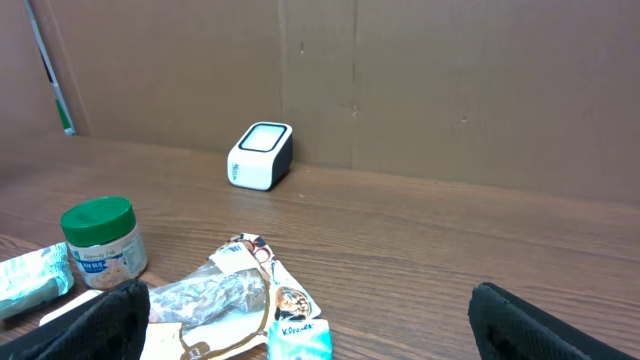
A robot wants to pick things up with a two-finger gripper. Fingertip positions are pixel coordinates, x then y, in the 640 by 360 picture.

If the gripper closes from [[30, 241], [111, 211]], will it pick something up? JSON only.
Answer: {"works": false, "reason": "slips"}

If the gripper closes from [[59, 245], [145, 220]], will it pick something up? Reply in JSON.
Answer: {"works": true}

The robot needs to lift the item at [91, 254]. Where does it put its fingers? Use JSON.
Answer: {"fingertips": [[57, 250], [146, 221]]}

